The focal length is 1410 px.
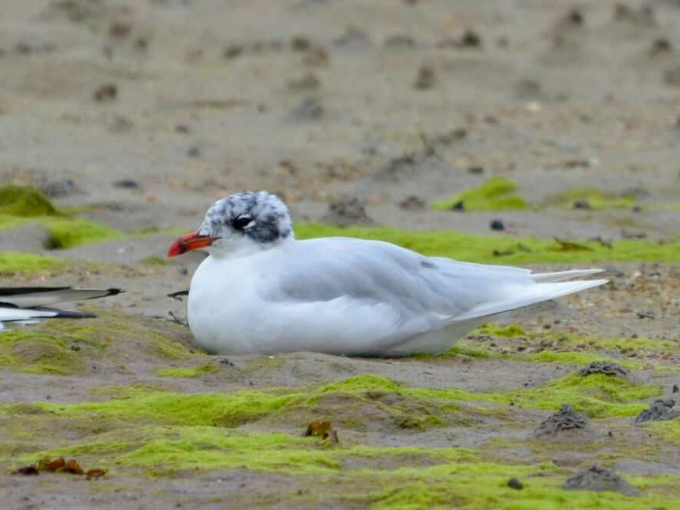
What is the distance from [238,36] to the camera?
21467 millimetres

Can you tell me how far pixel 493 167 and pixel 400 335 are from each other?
8217 mm

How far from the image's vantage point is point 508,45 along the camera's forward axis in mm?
21175

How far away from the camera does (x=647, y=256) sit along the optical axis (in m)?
9.78

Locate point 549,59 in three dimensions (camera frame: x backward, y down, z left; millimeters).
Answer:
(-20067, -2796, -2994)

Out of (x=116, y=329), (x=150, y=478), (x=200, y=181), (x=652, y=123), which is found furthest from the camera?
(x=652, y=123)

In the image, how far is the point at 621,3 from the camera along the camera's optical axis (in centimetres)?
2576

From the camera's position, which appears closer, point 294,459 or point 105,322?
point 294,459

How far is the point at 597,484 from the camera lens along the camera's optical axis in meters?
3.99

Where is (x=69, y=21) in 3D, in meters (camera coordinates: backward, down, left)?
(-20.79, -3.46, 4.01)

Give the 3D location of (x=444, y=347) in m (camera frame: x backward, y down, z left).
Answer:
(-6.74, 0.44, -0.50)

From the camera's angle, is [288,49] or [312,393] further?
[288,49]

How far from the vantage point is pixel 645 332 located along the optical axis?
7721 millimetres

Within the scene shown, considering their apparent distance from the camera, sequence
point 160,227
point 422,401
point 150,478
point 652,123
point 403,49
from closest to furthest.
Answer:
point 150,478
point 422,401
point 160,227
point 652,123
point 403,49

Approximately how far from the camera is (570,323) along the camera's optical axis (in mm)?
7885

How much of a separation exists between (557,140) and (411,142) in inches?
67.5

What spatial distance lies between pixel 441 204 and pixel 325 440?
7.97m

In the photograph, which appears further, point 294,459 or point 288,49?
point 288,49

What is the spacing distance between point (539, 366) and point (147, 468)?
257 cm

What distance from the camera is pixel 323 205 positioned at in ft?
39.7

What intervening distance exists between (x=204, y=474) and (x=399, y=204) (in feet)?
26.4

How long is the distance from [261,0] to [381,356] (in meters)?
18.4

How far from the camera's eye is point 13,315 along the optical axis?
6.32 meters
